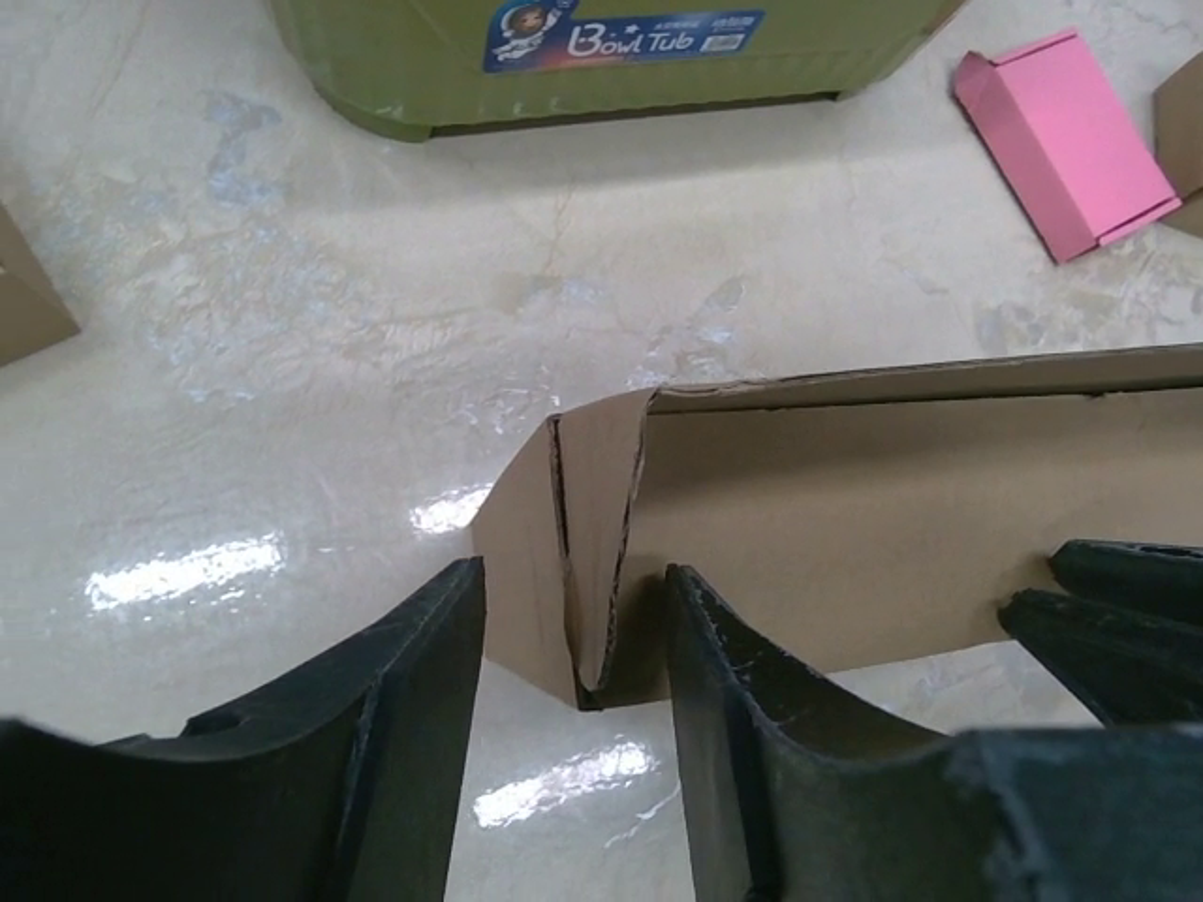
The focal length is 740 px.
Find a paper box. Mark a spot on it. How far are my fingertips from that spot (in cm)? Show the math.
Where the fingertips would meet: pixel (573, 578), depth ≈ 14.8 cm
Paper box: pixel (1042, 104), depth ≈ 43.2 cm
Forward = object depth − fingertip depth = 43.2 − 14.8 = 28.4 cm
Right of the fingertips ≈ 26.4 cm
Down from the fingertips ≈ -23.5 cm
Total distance = √(forward² + right² + down²) = √(28.4² + 26.4² + (-23.5)²) = 45.3 cm
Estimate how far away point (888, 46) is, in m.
0.363
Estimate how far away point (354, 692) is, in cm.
8.2
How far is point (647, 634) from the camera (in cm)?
14.9
